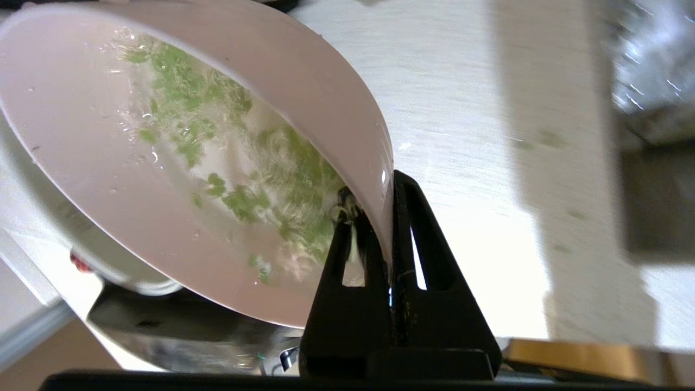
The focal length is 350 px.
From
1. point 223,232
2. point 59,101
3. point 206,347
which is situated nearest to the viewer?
point 59,101

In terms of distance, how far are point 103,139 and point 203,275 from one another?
0.075 meters

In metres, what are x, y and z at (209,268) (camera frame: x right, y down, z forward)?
(-0.069, 0.036, 0.173)

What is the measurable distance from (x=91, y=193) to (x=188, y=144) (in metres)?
0.044

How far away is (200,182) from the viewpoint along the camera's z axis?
16.6cm

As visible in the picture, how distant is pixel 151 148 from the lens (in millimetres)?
155

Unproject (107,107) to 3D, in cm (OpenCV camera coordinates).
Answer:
(-9.5, -3.5, 13.7)

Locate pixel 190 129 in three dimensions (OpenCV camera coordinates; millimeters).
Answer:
(-68, -29, 150)

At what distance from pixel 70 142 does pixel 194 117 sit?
46 millimetres

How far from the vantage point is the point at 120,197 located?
15.5cm

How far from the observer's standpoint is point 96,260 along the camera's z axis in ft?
1.131

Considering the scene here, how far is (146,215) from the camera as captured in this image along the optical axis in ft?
0.531

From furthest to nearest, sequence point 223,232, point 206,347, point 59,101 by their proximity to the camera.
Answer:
point 206,347
point 223,232
point 59,101

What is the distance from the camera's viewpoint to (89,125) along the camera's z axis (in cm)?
13.7

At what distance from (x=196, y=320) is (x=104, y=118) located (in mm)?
259

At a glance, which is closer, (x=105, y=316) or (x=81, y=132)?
(x=81, y=132)

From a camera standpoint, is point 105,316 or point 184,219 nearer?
point 184,219

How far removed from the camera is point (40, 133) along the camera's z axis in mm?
126

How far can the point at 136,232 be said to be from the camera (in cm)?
16.0

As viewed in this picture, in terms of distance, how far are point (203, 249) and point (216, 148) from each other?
0.172 feet

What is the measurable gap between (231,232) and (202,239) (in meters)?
0.015

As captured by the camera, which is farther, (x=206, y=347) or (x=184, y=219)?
(x=206, y=347)

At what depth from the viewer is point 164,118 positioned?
14.7cm
